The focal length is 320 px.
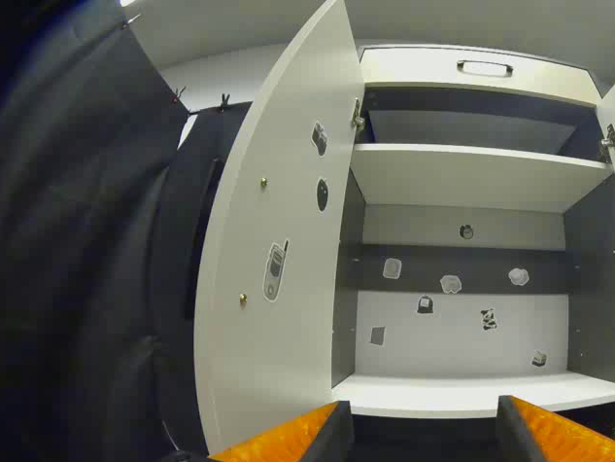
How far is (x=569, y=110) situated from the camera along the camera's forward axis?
0.419 metres

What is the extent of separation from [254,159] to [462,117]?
552mm

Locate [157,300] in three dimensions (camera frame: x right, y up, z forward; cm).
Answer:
(-52.0, -22.8, 93.5)

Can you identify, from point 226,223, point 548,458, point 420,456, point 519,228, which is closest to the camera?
point 548,458

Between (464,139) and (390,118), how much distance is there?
0.197 meters

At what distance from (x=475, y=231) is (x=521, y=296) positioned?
0.205m

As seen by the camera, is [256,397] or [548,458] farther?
[256,397]

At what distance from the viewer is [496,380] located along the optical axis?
46.0 cm

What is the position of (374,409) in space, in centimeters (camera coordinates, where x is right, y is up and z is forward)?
(7.2, -27.7, 35.6)

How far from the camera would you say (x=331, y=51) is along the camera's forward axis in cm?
36.8

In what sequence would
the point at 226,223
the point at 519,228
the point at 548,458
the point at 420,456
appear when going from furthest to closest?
the point at 519,228 > the point at 420,456 > the point at 226,223 > the point at 548,458

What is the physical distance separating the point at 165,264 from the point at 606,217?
1206mm

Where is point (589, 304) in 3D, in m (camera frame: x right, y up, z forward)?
(0.539, -0.160, 0.405)

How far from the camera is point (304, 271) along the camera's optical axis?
33.3 cm

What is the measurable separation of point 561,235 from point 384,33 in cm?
202.0

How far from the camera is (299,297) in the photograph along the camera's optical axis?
316 mm

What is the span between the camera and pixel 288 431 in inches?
4.33

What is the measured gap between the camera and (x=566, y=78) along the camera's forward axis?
0.417 metres

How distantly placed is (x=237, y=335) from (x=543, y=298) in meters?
0.674

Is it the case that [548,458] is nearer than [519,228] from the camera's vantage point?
Yes

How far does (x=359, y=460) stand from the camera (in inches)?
17.79

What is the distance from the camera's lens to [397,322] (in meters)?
0.647

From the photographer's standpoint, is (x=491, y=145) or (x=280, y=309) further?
(x=491, y=145)
